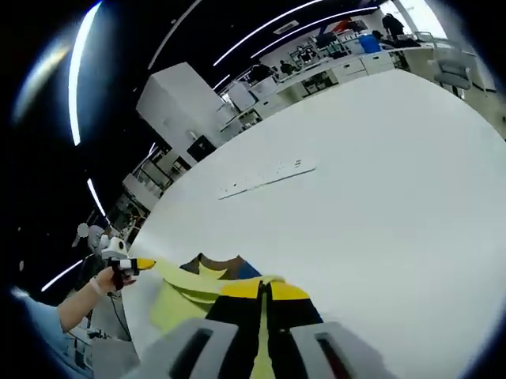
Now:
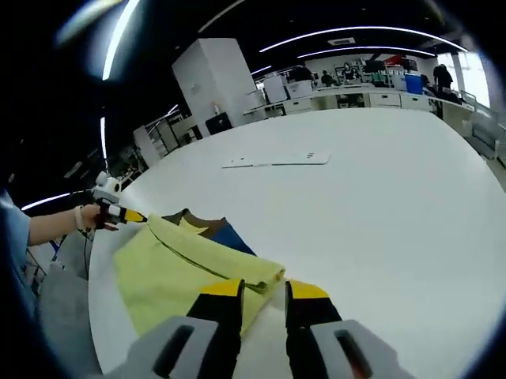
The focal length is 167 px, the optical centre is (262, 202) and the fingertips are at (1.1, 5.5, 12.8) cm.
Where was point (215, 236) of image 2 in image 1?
[236, 275]
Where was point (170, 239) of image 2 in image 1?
[195, 289]
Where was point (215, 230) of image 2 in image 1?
[234, 270]
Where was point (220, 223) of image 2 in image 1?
[237, 261]
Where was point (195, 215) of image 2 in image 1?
[211, 259]
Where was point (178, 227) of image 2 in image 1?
[199, 276]
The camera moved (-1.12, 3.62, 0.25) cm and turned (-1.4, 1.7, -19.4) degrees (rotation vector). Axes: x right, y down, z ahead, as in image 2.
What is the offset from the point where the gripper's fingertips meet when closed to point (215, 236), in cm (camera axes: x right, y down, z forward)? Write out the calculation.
Same point in image 1: (236, 275)
Lens distortion: too large to triangulate
Depth by eye ≈ 22.1 cm
Right of the camera ≈ -6.5 cm
Down from the camera ≈ 4.7 cm
From the fingertips = (right, down, depth) − fingertips = (-6.5, 4.7, 22.1) − (1.1, 5.5, 12.8) = (-7.6, -0.8, 9.3) cm
Would closing now pinch that exact spot? no
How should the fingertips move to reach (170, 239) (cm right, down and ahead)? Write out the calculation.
Same point in image 1: (195, 289)
Lens distortion: too large to triangulate
Depth by eye ≈ 24.0 cm
Right of the camera ≈ -15.1 cm
Down from the camera ≈ 6.1 cm
From the fingertips = (right, down, depth) − fingertips = (-15.1, 6.1, 24.0) − (1.1, 5.5, 12.8) = (-16.2, 0.6, 11.2) cm
Would closing now pinch that exact spot? no
